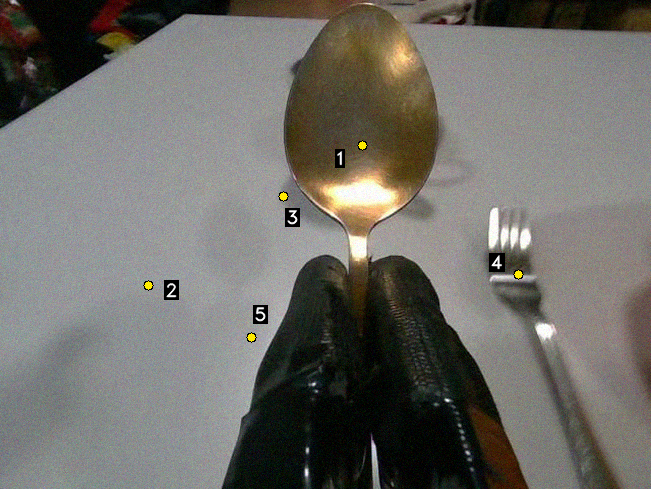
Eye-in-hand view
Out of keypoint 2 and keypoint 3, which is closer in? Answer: Keypoint 2
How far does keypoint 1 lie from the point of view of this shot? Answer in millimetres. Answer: 118 mm
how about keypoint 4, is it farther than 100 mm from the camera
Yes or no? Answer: Yes
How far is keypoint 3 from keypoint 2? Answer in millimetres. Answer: 109 mm
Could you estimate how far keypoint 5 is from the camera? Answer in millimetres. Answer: 210 mm
